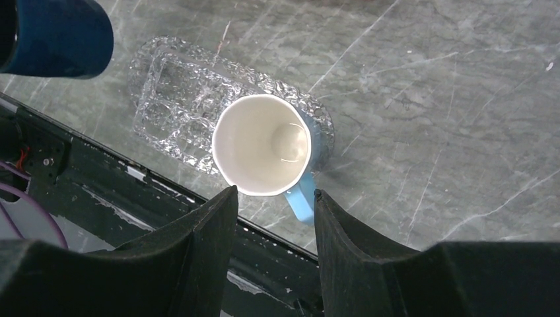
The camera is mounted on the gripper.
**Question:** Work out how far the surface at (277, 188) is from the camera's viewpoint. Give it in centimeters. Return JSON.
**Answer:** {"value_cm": 23.6}

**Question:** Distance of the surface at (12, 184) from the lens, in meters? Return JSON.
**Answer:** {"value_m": 0.452}

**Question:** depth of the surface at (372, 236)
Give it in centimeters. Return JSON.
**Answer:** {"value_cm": 8.3}

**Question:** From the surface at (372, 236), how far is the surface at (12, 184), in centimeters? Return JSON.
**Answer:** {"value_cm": 58.9}

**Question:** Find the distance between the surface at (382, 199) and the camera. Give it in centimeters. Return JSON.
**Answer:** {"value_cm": 31.9}

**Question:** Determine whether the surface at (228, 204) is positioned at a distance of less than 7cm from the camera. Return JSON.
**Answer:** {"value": false}

